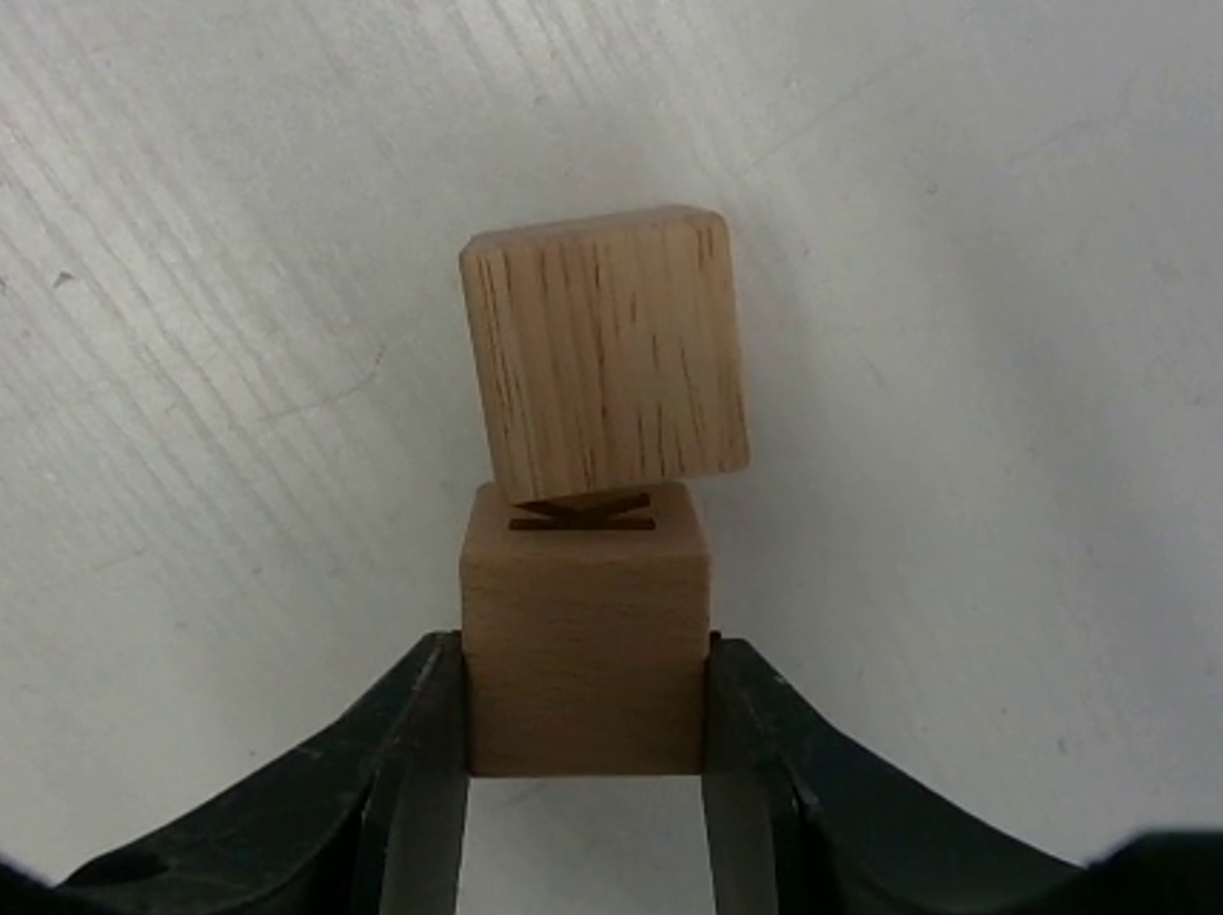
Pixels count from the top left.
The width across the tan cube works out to 29 mm.
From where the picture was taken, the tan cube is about 134 mm away.
